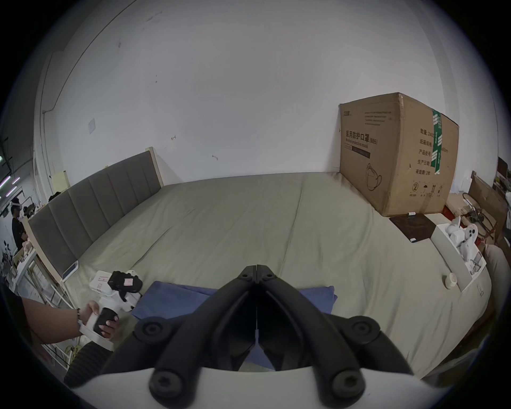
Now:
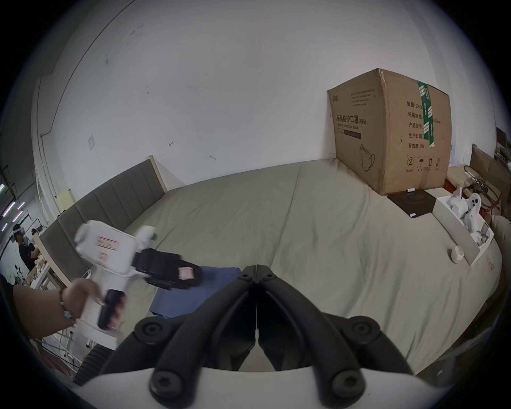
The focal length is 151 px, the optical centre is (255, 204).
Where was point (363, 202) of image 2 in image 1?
[367, 222]
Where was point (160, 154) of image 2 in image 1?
[160, 146]
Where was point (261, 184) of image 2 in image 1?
[264, 191]
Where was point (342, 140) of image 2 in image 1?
[348, 156]
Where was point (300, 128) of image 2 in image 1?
[307, 139]
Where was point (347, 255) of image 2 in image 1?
[351, 275]
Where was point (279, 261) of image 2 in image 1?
[284, 275]
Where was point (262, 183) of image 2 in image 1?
[265, 190]
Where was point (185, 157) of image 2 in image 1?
[186, 153]
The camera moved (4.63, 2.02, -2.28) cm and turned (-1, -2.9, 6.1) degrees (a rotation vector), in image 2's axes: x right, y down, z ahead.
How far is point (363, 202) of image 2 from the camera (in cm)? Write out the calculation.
Same point in image 1: (367, 222)
Lens distortion: too large to triangulate
Depth by eye ≈ 47.1 cm
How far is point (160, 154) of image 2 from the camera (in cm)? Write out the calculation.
Same point in image 1: (160, 146)
Lens distortion: too large to triangulate
Depth by eye ≈ 113.4 cm
